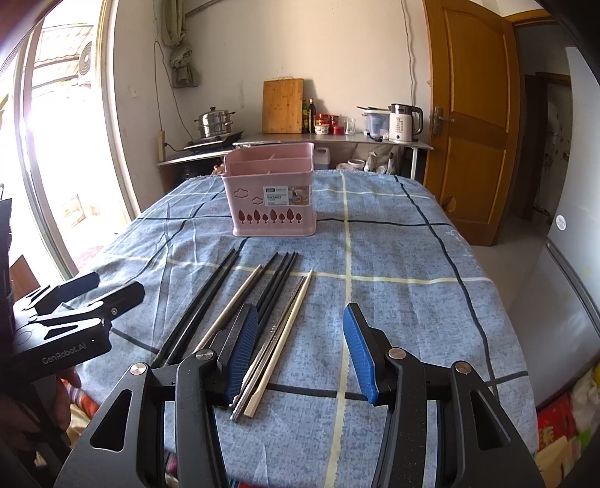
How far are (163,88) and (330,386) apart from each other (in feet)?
6.53

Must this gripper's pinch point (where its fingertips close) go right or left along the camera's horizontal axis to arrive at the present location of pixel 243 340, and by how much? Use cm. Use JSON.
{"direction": "left", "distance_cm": 2.5}

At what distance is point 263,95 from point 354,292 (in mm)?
1735

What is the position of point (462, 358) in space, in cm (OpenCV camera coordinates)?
(16.7, 10.9, 17.2)

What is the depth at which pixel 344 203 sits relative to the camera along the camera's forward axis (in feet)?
1.58

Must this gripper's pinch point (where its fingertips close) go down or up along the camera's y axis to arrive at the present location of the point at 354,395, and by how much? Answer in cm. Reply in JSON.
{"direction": "down", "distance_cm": 8.7}

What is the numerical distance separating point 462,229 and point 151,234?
1.89 meters

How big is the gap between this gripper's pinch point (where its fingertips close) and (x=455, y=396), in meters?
0.09

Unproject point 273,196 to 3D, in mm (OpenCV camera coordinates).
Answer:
(-40, -87, 356)

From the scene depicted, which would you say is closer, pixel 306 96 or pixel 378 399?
pixel 378 399

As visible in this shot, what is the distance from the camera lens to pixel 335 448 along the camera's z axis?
0.13m

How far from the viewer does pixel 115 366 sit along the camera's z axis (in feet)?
0.59

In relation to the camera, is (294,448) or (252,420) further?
(252,420)

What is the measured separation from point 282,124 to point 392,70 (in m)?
0.95

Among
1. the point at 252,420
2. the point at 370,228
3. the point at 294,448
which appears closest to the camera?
the point at 294,448

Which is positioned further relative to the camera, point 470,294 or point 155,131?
point 155,131

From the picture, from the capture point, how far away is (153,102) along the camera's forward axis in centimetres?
115.7

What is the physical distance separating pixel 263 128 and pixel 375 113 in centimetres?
83.9

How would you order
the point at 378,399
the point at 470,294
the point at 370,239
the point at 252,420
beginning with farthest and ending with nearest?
the point at 370,239 → the point at 470,294 → the point at 252,420 → the point at 378,399

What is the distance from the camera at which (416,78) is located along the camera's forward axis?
1181mm

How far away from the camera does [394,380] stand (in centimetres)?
6.6

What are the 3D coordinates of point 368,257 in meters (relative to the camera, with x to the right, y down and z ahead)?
(0.100, 0.008, 0.323)

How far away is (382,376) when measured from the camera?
0.07m

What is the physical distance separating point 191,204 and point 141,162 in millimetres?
1168

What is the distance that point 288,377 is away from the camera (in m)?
0.19

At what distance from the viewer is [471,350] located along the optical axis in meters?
0.18

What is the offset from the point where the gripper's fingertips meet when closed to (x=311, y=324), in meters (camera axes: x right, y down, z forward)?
(0.013, 0.041, 0.110)
